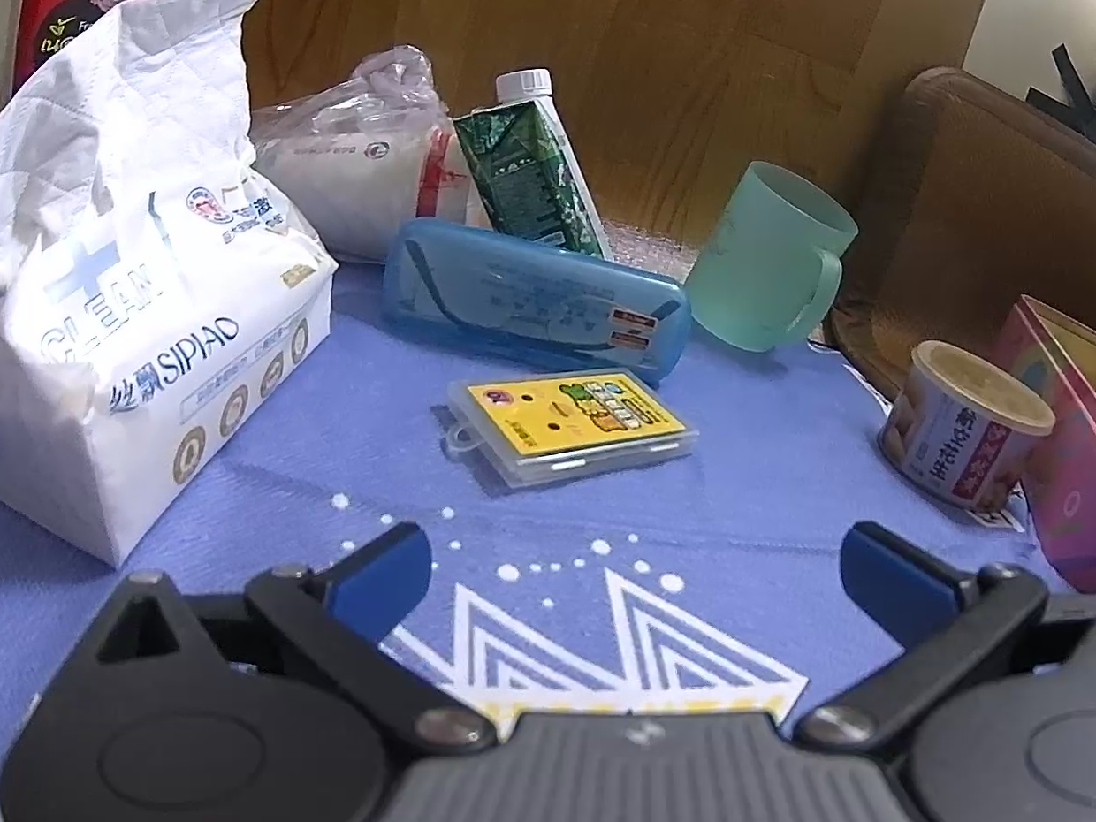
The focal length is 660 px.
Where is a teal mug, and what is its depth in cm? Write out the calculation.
Position in the image: (766, 260)
Edges: (712, 231), (833, 299)
Size in pixels = sqrt((833 - 712)^2 + (299 - 231)^2) = 139 px
True size: about 8.5 cm
Depth = focal length * true size / size in pixels = 660 * 8.5 / 139 = 40.4 cm
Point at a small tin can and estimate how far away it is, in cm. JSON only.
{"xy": [965, 425], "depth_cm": 28.6}
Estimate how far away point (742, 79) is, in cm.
42.8
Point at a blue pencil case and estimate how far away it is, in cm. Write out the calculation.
Position in the image: (530, 297)
Edges: (383, 270), (689, 338)
Size in pixels = sqrt((689 - 383)^2 + (338 - 270)^2) = 313 px
True size: about 14.8 cm
Depth = focal length * true size / size in pixels = 660 * 14.8 / 313 = 31.2 cm
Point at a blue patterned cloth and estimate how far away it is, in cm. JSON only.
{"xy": [716, 493], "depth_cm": 25.2}
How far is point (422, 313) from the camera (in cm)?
29.0
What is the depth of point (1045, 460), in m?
0.312
